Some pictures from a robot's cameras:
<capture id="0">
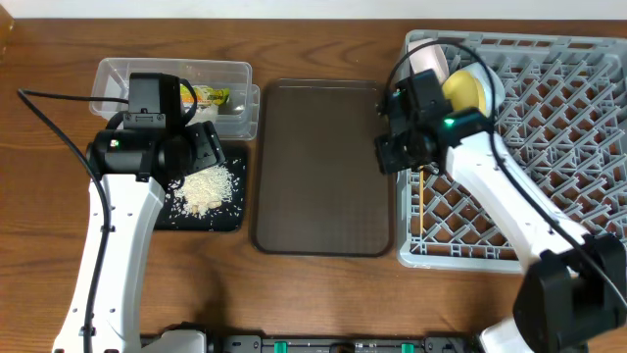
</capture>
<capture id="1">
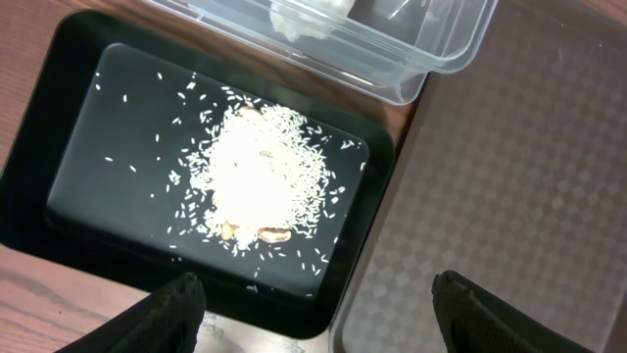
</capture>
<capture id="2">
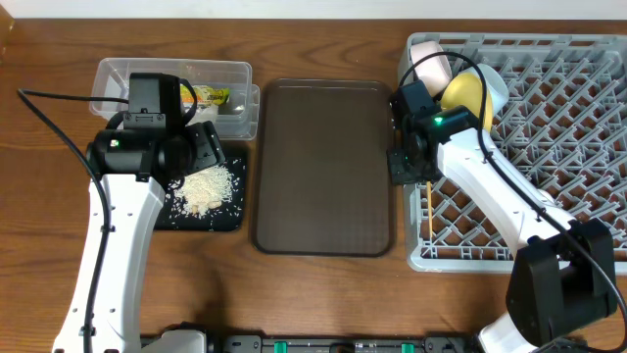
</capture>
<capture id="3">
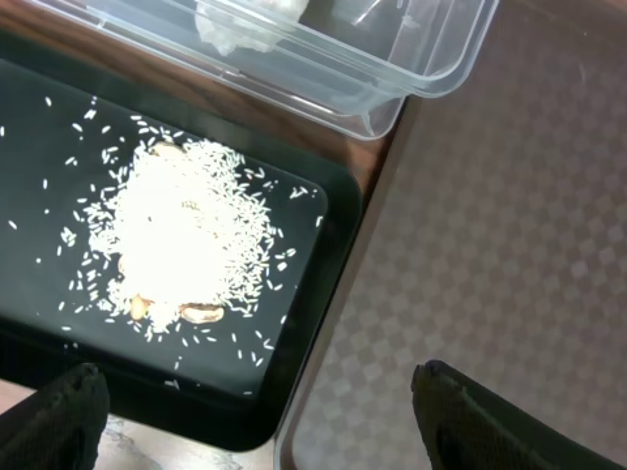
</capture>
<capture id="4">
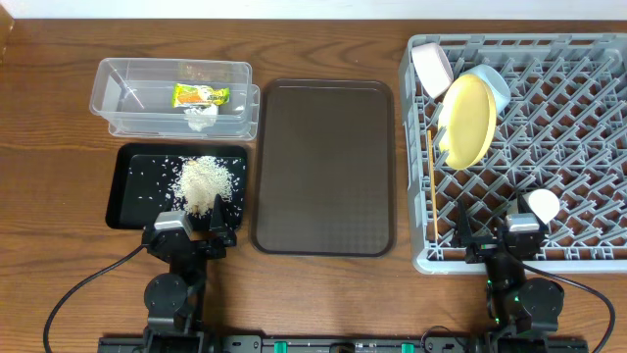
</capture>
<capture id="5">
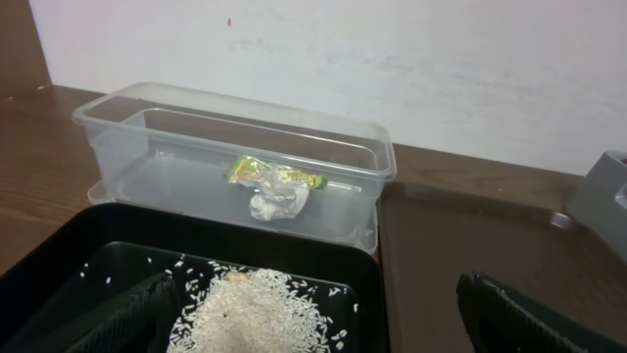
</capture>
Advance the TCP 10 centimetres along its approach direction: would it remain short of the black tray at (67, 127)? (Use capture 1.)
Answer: Yep
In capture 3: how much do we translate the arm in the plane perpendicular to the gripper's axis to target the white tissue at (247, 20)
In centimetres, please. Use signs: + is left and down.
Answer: [+0.4, -7.6]
